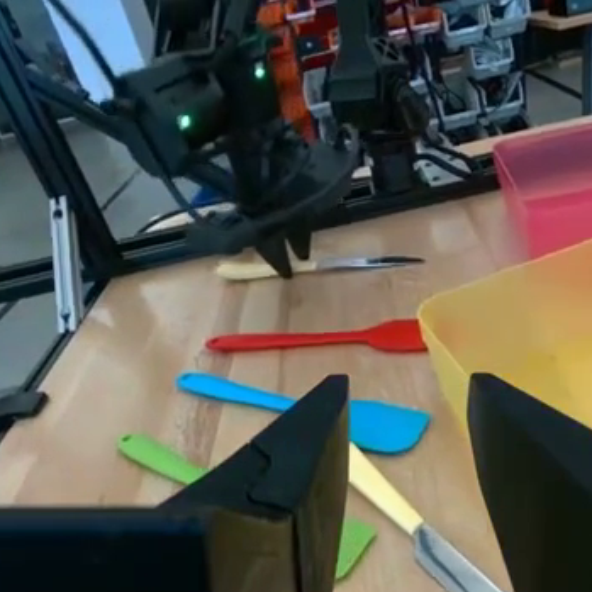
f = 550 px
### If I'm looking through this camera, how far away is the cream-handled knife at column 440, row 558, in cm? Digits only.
26.7

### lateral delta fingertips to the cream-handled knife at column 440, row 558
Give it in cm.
3.2 to the right

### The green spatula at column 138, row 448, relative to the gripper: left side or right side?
left

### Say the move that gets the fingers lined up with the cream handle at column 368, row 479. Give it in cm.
0.2 to the left and 14.8 down

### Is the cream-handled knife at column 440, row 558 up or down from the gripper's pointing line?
down

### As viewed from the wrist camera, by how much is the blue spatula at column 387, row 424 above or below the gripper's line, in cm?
14.0 down

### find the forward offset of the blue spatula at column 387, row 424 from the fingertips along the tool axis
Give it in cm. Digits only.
20.4

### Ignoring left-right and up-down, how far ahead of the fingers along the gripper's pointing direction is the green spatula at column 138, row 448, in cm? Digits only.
22.2

